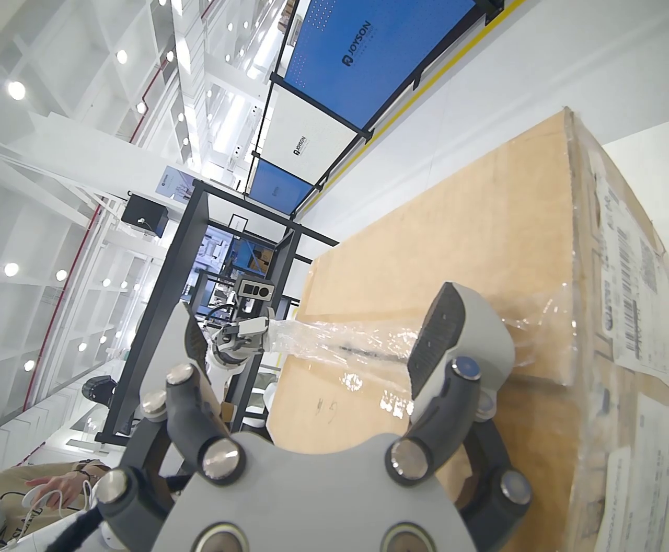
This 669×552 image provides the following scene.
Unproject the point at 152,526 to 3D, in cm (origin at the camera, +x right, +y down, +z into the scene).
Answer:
(-3.8, 5.4, 5.2)

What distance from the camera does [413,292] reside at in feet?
0.529

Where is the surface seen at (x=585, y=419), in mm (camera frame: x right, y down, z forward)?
(81, 45, 74)

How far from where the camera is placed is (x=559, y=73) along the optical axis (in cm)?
93.6

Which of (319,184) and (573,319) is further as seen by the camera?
(319,184)

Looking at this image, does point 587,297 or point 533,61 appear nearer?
point 587,297

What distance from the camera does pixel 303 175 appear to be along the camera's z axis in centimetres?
295.9

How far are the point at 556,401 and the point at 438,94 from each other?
6.926ft

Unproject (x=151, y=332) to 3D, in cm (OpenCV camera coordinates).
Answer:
(-52.6, 16.8, 74.6)

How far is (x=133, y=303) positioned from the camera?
4.550m

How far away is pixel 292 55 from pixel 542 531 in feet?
7.899

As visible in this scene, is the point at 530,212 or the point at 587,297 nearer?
the point at 587,297

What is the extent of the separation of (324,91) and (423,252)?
232.3cm

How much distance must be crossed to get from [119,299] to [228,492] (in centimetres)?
583.9

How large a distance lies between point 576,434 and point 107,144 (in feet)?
14.314

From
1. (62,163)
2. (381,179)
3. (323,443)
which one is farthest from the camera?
(62,163)

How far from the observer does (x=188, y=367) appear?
78 millimetres

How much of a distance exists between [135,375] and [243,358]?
1.717 ft

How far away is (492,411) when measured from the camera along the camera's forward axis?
0.244 feet

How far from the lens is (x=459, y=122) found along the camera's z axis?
4.485 ft

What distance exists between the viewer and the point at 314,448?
210 millimetres

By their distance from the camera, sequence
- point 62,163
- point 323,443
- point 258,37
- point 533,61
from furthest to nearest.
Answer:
point 258,37 → point 62,163 → point 533,61 → point 323,443

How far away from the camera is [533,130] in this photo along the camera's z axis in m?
0.115
